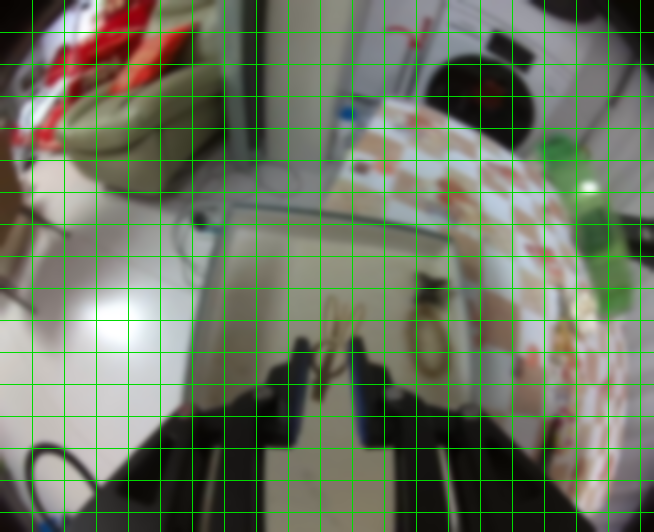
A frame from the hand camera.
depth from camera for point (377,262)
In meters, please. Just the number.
0.231
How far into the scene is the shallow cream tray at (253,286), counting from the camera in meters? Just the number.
0.205
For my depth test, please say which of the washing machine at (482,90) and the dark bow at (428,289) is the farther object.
washing machine
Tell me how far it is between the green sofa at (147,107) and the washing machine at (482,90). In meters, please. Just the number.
1.153
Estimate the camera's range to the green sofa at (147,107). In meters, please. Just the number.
0.424
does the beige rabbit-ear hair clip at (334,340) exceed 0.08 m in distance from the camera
yes
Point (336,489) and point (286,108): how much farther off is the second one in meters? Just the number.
0.634
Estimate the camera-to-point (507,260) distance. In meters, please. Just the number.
0.269
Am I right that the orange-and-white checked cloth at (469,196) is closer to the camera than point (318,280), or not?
no
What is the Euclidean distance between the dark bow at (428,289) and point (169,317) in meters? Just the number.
0.794
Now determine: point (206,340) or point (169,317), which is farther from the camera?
point (169,317)
